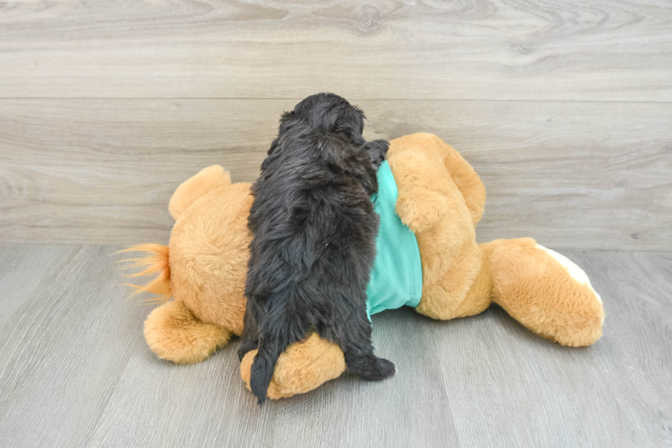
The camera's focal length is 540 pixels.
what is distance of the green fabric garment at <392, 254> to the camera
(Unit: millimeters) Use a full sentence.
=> From the lens, the green fabric garment at <392, 254> is about 579 mm away.
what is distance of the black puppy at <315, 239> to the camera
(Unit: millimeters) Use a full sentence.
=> From the lens, the black puppy at <315, 239> is about 501 mm away.
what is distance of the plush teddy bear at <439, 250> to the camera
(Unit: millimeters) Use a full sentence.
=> From the lens, the plush teddy bear at <439, 250> is about 586 mm away.
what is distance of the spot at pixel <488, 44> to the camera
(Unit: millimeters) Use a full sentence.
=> From the lens, the spot at pixel <488, 44> is about 673 mm away.
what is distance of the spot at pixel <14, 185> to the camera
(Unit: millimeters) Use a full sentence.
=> From the lens, the spot at pixel <14, 185> is about 786 mm away.
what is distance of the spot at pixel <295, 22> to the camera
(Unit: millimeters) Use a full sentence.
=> From the lens, the spot at pixel <295, 22> is about 666 mm away.
